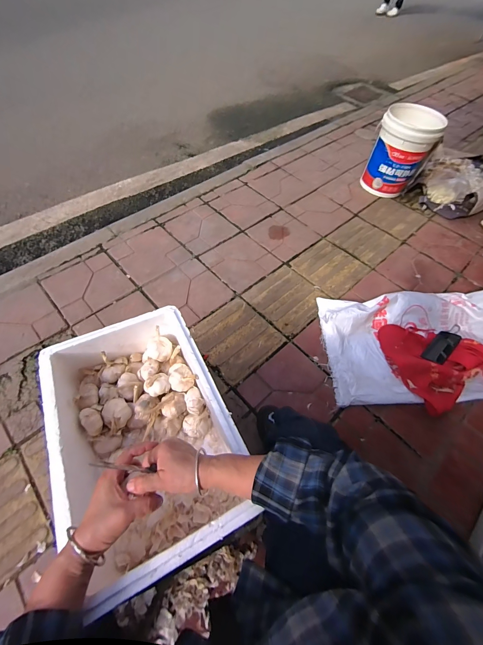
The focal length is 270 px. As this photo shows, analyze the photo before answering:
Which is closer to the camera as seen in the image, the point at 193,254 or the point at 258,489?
the point at 258,489

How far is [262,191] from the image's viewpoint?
5.228ft

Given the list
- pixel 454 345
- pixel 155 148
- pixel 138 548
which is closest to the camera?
pixel 138 548

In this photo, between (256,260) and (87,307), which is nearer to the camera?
(87,307)

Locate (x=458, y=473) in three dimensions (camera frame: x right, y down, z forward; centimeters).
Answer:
(68.6, 47.5, 83.8)

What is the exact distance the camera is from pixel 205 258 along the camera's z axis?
4.217 ft

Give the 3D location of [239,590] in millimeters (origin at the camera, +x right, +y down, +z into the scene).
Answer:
(-2, 412, 404)

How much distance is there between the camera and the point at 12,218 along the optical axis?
1436 mm

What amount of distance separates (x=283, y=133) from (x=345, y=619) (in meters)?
2.679

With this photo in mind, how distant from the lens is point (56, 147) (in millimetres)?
1803

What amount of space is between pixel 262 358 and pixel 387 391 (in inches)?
17.88

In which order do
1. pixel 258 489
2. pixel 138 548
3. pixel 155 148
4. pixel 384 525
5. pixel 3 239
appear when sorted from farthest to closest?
pixel 155 148
pixel 3 239
pixel 138 548
pixel 258 489
pixel 384 525

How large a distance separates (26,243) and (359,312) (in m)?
1.636

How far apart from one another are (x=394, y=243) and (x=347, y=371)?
845 mm

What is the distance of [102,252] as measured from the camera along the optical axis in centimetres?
127.1

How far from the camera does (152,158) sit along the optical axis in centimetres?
179.8

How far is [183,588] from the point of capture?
66.0 cm

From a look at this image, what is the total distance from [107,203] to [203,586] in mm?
1762

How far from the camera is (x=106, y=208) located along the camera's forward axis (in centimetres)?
152.4

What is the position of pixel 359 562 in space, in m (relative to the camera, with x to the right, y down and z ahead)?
(0.107, 0.216, 0.237)

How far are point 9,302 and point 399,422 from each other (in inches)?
63.32

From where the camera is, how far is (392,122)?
1.392 metres

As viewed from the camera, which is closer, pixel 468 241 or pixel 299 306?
pixel 299 306
